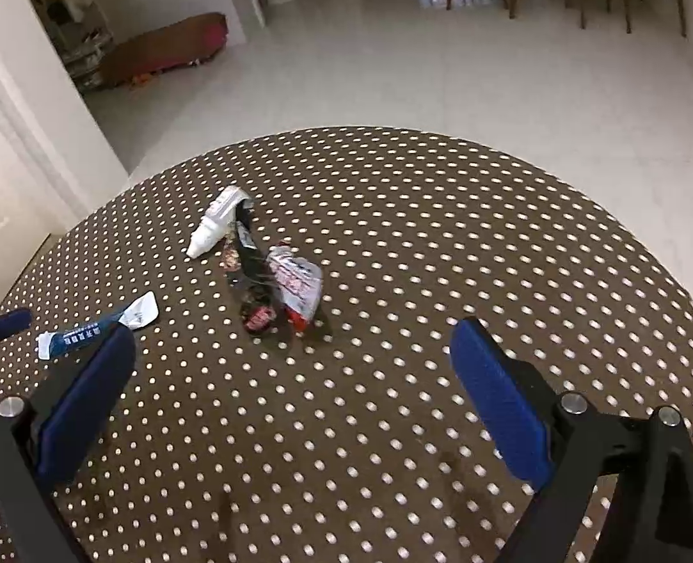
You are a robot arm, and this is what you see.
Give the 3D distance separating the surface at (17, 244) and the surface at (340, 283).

187.7 centimeters

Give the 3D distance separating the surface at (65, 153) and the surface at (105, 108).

160.7 centimeters

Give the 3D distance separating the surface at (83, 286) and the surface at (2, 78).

144.1 centimeters

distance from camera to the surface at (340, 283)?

21.2 centimeters

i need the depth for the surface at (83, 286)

25.6 centimeters

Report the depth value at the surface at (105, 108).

246.6 centimeters

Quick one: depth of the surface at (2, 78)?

89.9 centimeters

